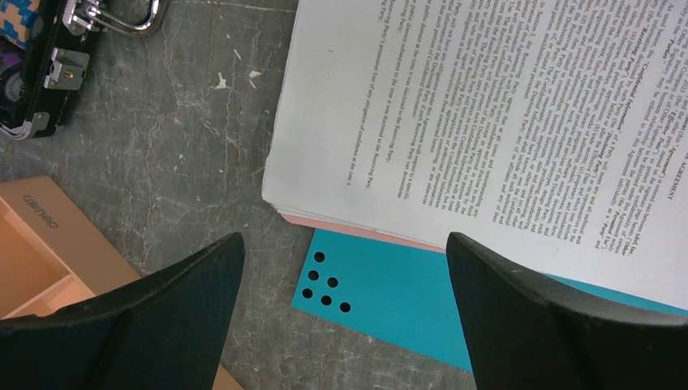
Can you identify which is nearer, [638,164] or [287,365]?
[638,164]

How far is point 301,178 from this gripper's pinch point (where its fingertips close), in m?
0.100

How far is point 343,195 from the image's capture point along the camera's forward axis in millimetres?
240

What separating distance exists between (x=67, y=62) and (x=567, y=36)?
0.315 m

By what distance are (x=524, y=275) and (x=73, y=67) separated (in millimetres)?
288

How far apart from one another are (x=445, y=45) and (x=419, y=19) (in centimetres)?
2.2

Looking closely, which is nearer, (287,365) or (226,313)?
(226,313)

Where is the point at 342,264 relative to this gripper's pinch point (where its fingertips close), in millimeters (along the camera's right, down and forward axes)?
(-3, 31, 105)

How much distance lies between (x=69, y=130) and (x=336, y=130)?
213 mm

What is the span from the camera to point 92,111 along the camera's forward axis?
265mm

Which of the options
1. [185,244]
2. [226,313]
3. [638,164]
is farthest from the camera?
[185,244]

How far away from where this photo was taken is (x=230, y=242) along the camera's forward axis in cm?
13.2

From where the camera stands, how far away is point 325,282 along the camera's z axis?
25.8 centimetres

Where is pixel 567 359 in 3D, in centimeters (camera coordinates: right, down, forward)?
(4.2, 3.2, 6.7)

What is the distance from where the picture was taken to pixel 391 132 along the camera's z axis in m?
0.230

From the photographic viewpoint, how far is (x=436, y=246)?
0.242m

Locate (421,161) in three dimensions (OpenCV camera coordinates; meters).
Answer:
(0.047, -0.023, 0.232)

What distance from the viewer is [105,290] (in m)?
0.263

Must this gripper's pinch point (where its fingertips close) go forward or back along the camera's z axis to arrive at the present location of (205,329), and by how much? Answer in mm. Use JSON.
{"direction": "back", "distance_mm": 42}

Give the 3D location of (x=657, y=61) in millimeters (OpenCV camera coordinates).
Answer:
(183, -80, 206)

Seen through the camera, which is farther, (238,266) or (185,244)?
(185,244)

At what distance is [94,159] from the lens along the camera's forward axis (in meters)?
0.274

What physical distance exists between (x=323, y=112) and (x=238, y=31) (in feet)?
0.269

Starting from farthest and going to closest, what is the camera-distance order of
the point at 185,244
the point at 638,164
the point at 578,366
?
the point at 185,244 > the point at 638,164 > the point at 578,366

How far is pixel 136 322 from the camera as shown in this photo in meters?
0.073

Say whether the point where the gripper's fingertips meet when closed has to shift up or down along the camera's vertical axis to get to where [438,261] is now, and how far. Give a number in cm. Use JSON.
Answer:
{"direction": "down", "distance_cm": 2.7}

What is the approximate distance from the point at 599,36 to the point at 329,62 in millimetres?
163
